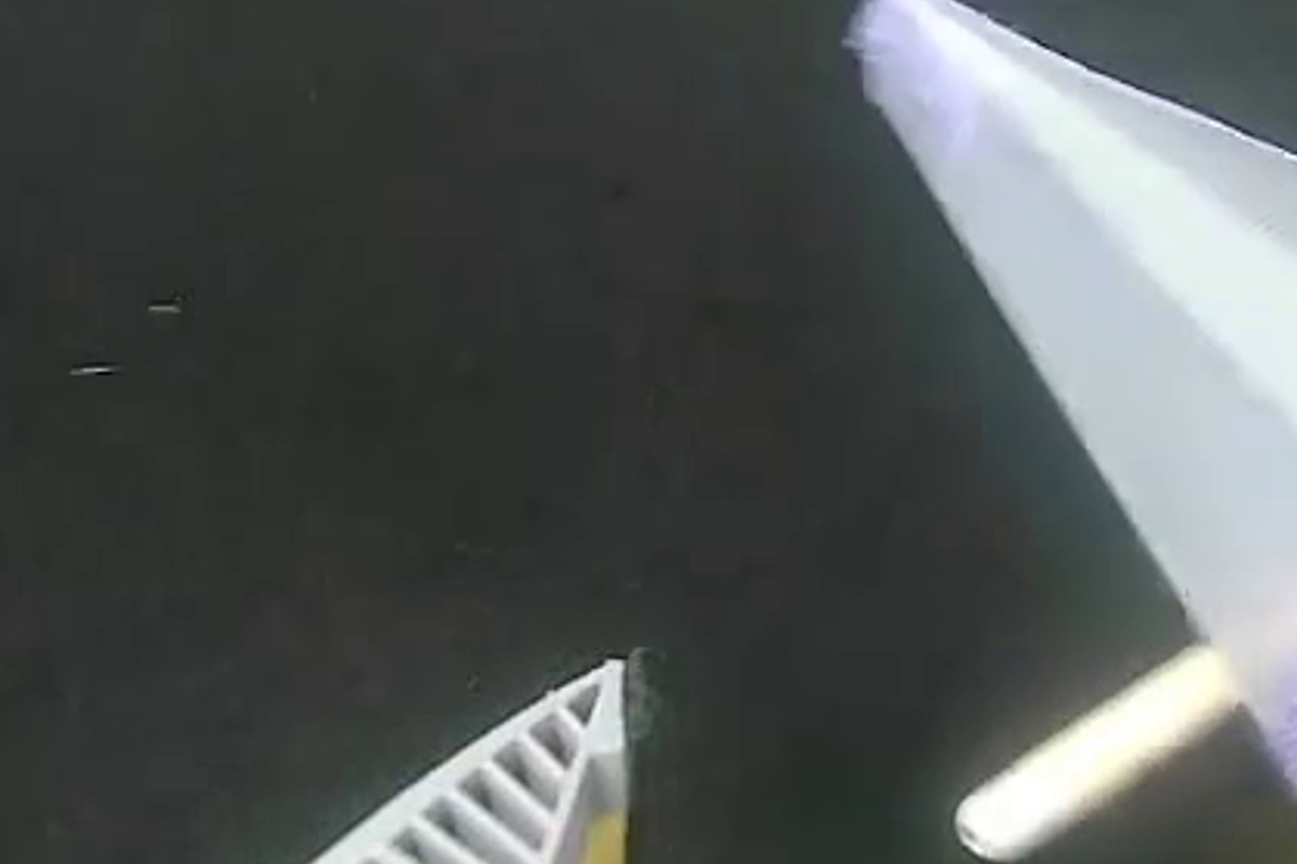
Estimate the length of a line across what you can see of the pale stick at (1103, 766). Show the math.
Physical size ≈ 1.5 cm
Edge pixels: (1075, 723), (1122, 795)
Apparent size = √((1122 - 1075)² + (795 - 723)²) = 86 px
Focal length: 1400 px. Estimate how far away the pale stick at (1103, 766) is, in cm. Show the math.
Depth = focal length · physical size / apparent size = 1400 · 1.5 / 86 = 24.4 cm
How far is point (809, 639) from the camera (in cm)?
26.8
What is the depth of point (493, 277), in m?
0.316
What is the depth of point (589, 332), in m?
0.309
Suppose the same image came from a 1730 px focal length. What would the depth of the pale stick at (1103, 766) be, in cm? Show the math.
Depth = focal length · physical size / apparent size = 1730 · 1.5 / 86 = 30.2 cm
